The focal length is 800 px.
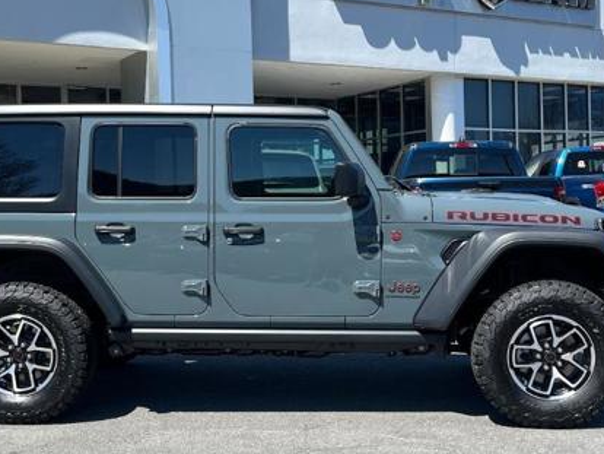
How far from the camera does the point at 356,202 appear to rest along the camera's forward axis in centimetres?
489

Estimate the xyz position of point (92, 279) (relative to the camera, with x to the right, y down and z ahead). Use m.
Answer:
(-1.30, 0.33, 4.92)

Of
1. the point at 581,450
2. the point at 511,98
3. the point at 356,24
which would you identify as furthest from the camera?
the point at 511,98

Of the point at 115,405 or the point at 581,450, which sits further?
the point at 115,405

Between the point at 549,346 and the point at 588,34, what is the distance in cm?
2146

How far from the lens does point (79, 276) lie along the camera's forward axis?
491 centimetres

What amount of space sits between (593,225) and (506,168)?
6425 millimetres

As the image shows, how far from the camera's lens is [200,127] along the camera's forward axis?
16.6 ft

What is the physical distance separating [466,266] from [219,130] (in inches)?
68.7

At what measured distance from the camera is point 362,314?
493 cm

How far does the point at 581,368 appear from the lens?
16.0 ft

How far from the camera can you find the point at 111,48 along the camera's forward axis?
1661 centimetres

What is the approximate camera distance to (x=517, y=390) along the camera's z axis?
15.9 ft

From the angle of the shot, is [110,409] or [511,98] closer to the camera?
[110,409]

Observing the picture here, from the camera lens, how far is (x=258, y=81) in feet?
72.6

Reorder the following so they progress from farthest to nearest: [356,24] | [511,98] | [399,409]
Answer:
[511,98] → [356,24] → [399,409]

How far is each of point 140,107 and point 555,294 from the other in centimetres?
282

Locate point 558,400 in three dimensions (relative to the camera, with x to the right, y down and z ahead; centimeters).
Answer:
(155, 105, 487)

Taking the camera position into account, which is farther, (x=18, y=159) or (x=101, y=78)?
(x=101, y=78)

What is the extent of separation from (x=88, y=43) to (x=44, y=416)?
12597 millimetres

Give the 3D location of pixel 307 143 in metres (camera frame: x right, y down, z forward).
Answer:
(0.03, -0.52, 5.03)

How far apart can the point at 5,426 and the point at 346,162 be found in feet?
8.91

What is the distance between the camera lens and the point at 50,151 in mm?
5082
